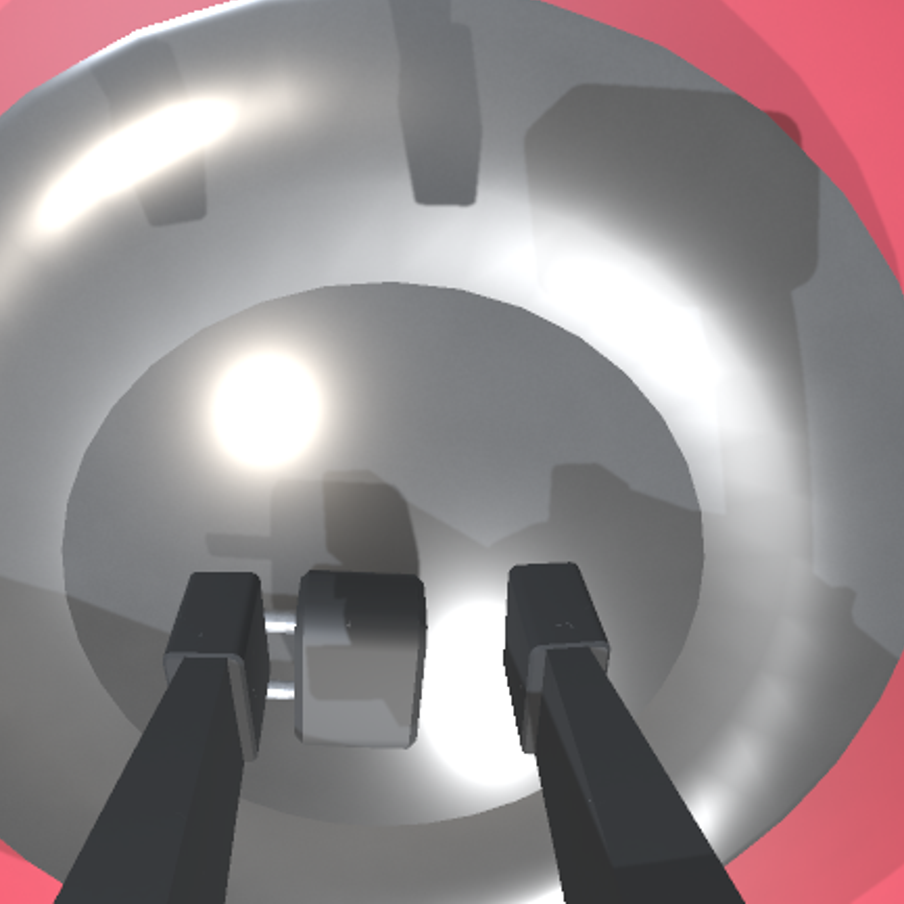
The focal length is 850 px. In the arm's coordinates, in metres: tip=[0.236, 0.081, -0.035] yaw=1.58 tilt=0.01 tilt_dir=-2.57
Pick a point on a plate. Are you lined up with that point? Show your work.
Plate: pixel (389, 393)
Spot straight below the gripper: (382, 450)
Gap right in the image ≈ 0.001 m
Gap up in the image ≈ 0.012 m
Image right, in the arm's axes = (cos(yaw), sin(yaw)) = (cos(1.58), sin(1.58)) = (-0.009, 1.000)
Image up, in the arm's axes = (-sin(yaw), cos(yaw)) = (-1.000, -0.009)
Move = gap right * image right + gap up * image up = 0.001 * (-0.009, 1.000) + 0.012 * (-1.000, -0.009) = (-0.012, 0.001) m
New position = tip + move = (0.236, 0.081) + (-0.012, 0.001) = (0.224, 0.082) m
Length of the move = sqrt((-0.012)^2 + 0.001^2) = 0.012 m
Lined up (within 0.02 m)? 0.012 < 0.02, so yes
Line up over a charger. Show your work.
Charger: pixel (355, 658)
Spot straight below the gripper: (382, 450)
Gap right in the image ≈ -0.006 m
Gap up in the image ≈ -0.035 m
Image right, in the arm's axes = (cos(yaw), sin(yaw)) = (cos(1.58), sin(1.58)) = (-0.009, 1.000)
Image up, in the arm's axes = (-sin(yaw), cos(yaw)) = (-1.000, -0.009)
Move = gap right * image right + gap up * image up = -0.006 * (-0.009, 1.000) + (-0.035) * (-1.000, -0.009) = (0.035, -0.006) m
New position = tip + move = (0.236, 0.081) + (0.035, -0.006) = (0.271, 0.075) m
Length of the move = sqrt(0.035^2 + (-0.006)^2) = 0.036 m
Lined up before moving (within 0.02 m)? 0.036 >= 0.02, so no
